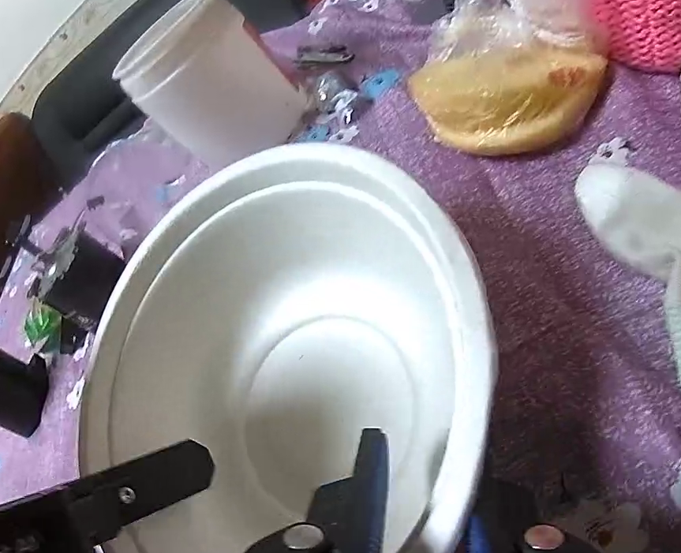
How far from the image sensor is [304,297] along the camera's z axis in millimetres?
177

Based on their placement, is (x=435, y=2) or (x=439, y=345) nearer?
(x=439, y=345)

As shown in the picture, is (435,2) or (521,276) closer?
(521,276)

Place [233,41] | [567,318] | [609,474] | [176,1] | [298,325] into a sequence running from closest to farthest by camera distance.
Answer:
[609,474] < [567,318] < [298,325] < [233,41] < [176,1]

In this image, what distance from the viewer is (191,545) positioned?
0.469 feet

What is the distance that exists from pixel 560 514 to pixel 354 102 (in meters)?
0.239

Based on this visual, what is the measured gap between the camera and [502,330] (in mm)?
149

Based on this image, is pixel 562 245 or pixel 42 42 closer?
pixel 562 245

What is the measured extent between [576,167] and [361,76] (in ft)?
0.540

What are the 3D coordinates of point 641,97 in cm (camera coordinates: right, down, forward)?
(12.2, -7.9, 16.5)

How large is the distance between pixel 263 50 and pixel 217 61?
0.036 meters

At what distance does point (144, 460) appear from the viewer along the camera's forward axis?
0.143 meters

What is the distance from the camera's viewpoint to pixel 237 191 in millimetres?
167

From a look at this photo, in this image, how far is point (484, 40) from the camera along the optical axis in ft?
0.638

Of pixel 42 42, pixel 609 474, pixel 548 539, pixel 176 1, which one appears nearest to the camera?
pixel 548 539

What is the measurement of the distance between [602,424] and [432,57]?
0.191m

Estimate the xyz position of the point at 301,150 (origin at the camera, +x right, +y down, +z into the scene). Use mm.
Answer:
(-13, -40, 150)

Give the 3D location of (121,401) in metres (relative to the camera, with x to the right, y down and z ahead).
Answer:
(-0.086, 0.046, 0.169)

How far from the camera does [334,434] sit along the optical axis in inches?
6.18

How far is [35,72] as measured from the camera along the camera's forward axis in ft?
4.593

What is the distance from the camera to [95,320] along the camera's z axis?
300 mm

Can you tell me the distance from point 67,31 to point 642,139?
1.759 m

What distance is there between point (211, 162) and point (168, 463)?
0.668 feet
